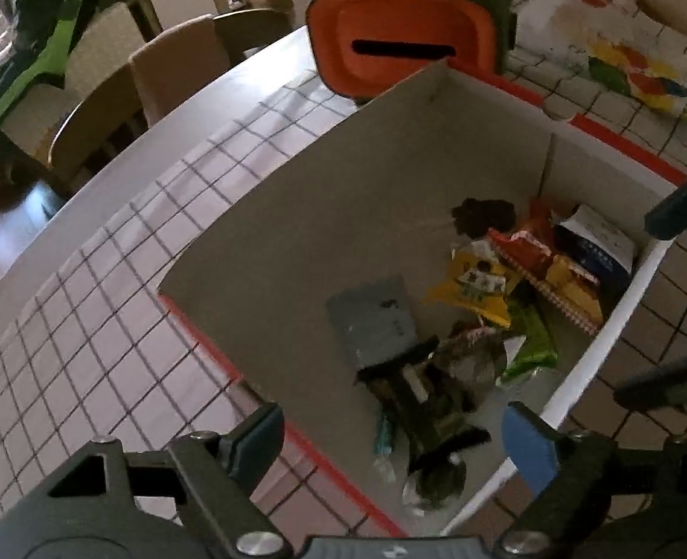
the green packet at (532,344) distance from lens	27.9 cm.
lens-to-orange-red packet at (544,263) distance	27.3 cm.
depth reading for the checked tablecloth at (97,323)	38.5 cm.
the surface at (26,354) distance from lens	38.6 cm.
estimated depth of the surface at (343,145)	30.8 cm.
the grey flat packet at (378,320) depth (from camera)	31.4 cm.
